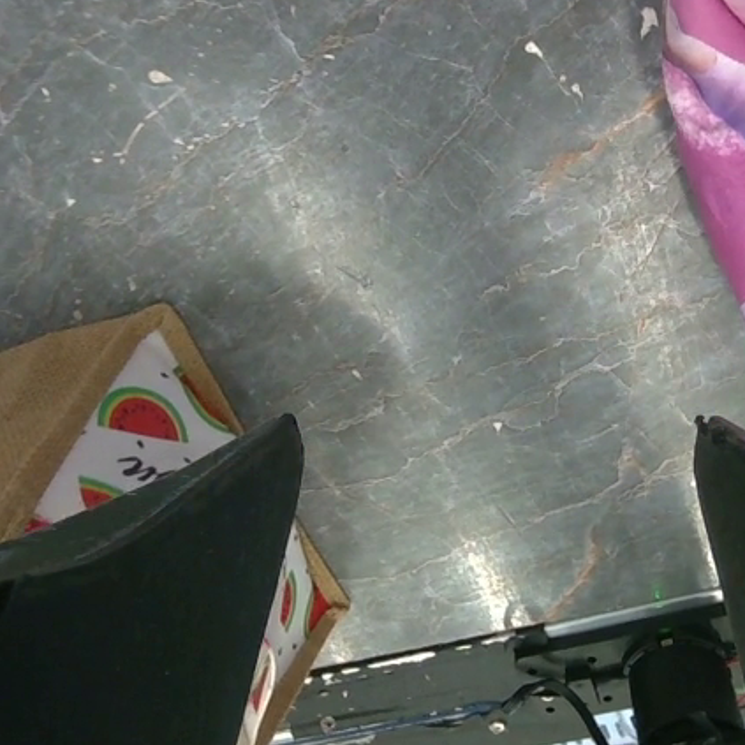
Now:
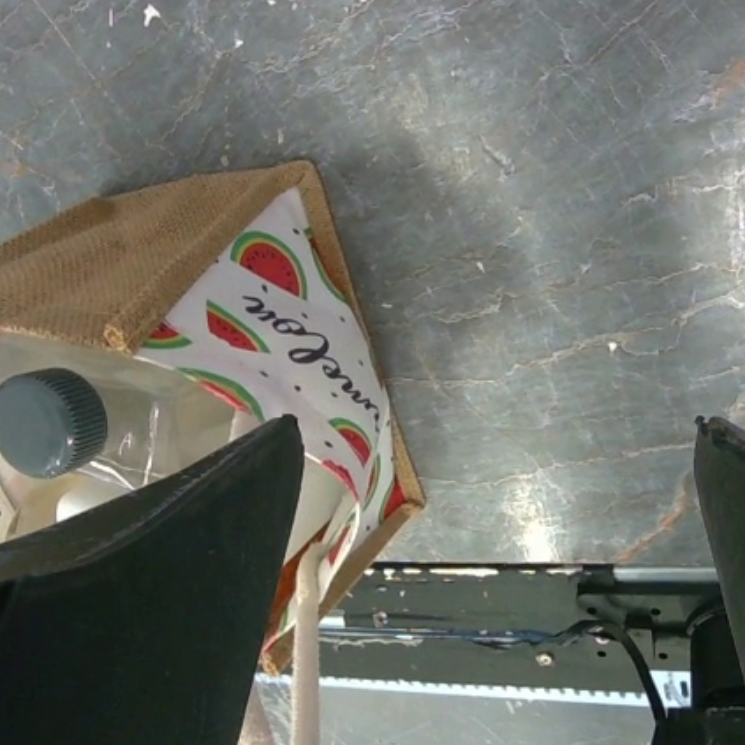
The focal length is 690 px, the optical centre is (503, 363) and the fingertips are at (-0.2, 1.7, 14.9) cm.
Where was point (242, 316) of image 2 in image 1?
[120, 482]
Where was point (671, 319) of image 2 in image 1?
[547, 392]
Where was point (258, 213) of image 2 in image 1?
[122, 366]
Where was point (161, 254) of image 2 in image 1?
[23, 431]
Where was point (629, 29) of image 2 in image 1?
[451, 142]
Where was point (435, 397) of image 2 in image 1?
[339, 502]
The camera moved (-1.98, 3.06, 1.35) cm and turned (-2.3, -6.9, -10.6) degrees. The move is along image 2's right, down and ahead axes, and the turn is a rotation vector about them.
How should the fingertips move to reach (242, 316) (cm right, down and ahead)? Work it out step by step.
Same point in image 1: (120, 482)
Lens distortion: small
Corrected for the turn = (120, 482) rotated by (2.3, 6.9, 10.6) degrees = (212, 387)
Shift in y = 387 - 316 = 71 px
Pixels from centre = 387 - 363 = 24 px
Depth = (focal length · move down - pixels from centre · move ahead) / shift = (690 · 3.06 - 24 · 1.35) / 71 = (2111.4 - 32.4) / 71 = 2079 / 71 = 29.3 cm
Right of the camera = (x - centre x) · depth / focal length = (242 - 503) · 29.3 / 690 = -11.1 cm
Down from the camera = (y - centre y) · depth / focal length = (316 - 363) · 29.3 / 690 = -2.0 cm
Offset = (right, down, depth) - fingertips = (-11.1, -2.0, 29.3) - (-0.2, 1.7, 14.9) = (-10.9, -3.7, 14.4) cm
Is that point where the fingertips would close? no
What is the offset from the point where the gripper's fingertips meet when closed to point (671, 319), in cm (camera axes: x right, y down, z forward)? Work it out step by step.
Same point in image 1: (547, 392)
Lens distortion: small
Corrected for the turn = (547, 392) rotated by (2.3, 6.9, 10.6) degrees = (627, 380)
Shift in y = 380 - 319 = 61 px
Pixels from centre = 380 - 363 = 17 px
Depth = (focal length · move down - pixels from centre · move ahead) / shift = (690 · 3.06 - 17 · 1.35) / 61 = (2111.4 - 22.95) / 61 = 2088.45 / 61 = 34.2 cm
Right of the camera = (x - centre x) · depth / focal length = (671 - 503) · 34.2 / 690 = 8.3 cm
Down from the camera = (y - centre y) · depth / focal length = (319 - 363) · 34.2 / 690 = -2.2 cm
Offset = (right, down, depth) - fingertips = (8.3, -2.2, 34.2) - (-0.2, 1.7, 14.9) = (8.5, -3.9, 19.3) cm
Is that point where the fingertips would close? no
